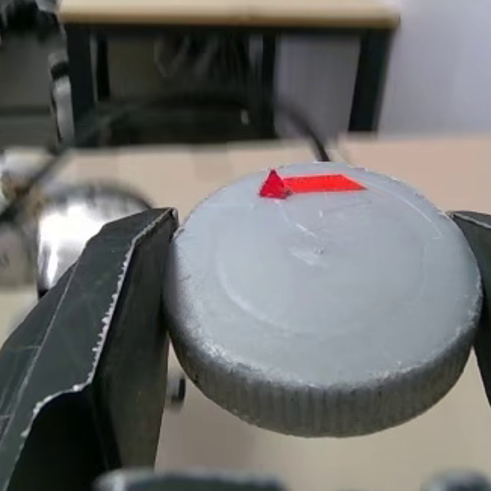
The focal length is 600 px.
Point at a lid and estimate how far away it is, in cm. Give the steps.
Pixel: (321, 296)
Edges: (165, 299), (481, 299)
Size in the image = 481 - 165 = 316 px
True size: about 4.5 cm
Depth = focal length * true size / size in the image = 600 * 4.5 / 316 = 8.5 cm
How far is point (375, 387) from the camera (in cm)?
7.3
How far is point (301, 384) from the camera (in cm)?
7.3
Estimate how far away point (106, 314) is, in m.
0.067
